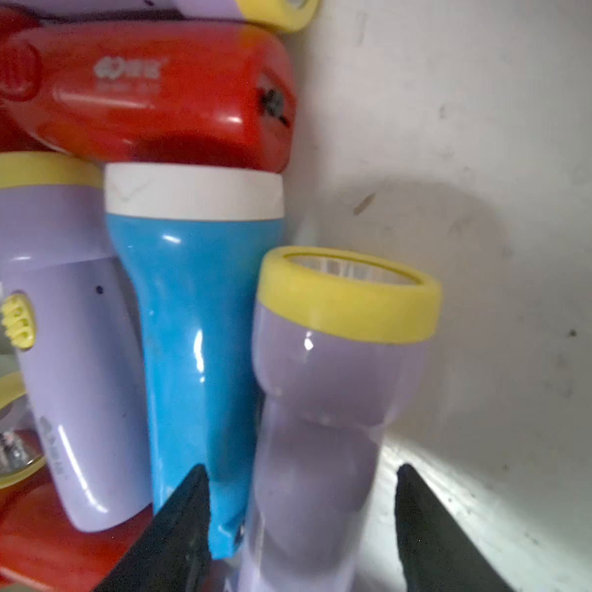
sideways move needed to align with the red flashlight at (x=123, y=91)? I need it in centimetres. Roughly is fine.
5 centimetres to the left, roughly.
